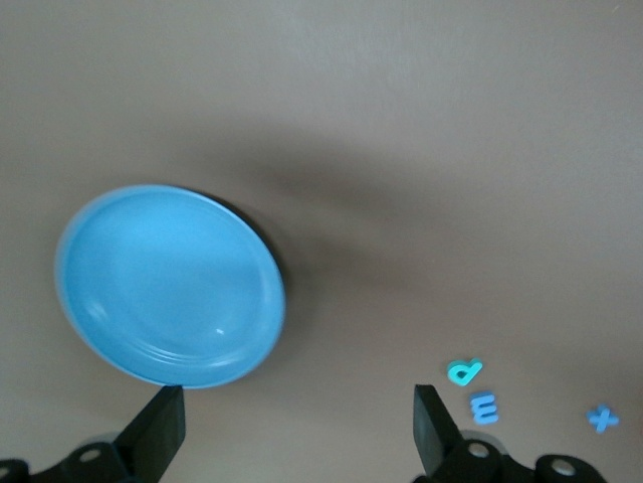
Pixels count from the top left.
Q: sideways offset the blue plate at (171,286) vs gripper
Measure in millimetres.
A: left: 134 millimetres
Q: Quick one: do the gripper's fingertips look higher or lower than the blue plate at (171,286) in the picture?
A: lower
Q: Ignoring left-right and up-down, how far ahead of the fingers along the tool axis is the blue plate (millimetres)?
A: 201 millimetres
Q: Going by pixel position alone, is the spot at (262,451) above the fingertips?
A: no
